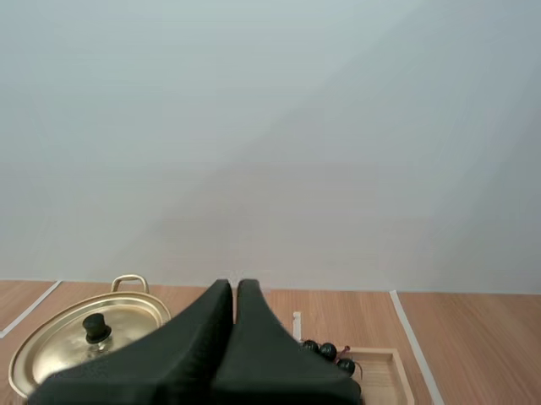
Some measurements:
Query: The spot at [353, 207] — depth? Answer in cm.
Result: 50.7
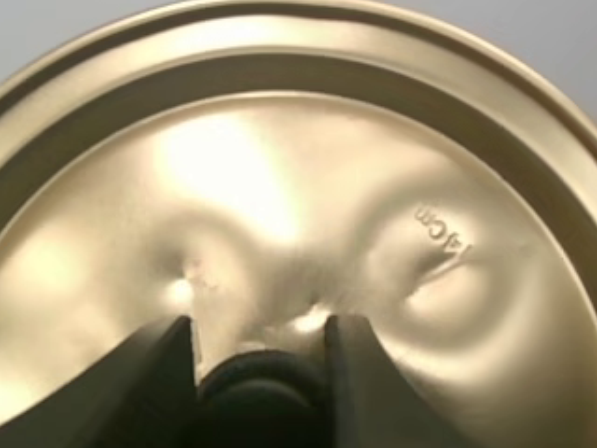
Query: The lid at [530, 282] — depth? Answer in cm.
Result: 14.4
